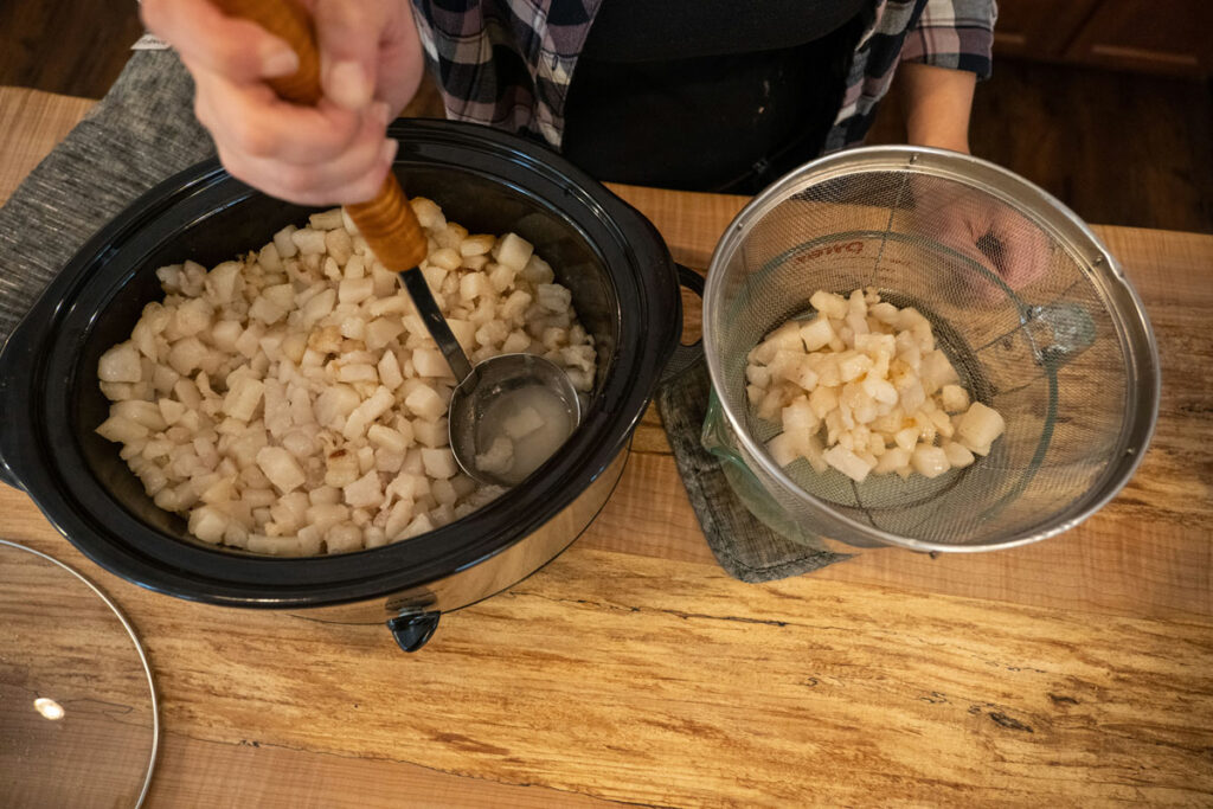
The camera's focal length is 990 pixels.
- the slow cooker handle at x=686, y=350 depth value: 50 centimetres
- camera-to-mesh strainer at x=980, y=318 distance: 54 centimetres
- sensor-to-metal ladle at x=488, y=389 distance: 50 centimetres
